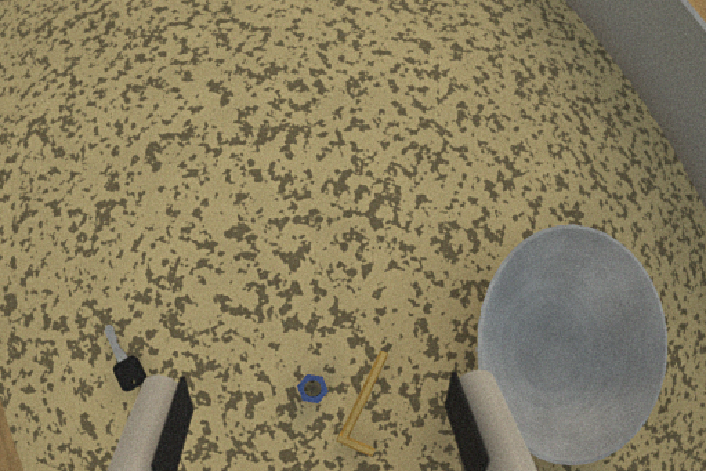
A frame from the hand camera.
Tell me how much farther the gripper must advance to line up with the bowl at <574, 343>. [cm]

15.1 cm

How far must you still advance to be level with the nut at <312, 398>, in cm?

12.4 cm

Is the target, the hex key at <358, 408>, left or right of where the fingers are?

right

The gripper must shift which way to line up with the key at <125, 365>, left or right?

left

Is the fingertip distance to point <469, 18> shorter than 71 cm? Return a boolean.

true

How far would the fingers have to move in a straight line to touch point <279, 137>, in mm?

273 mm

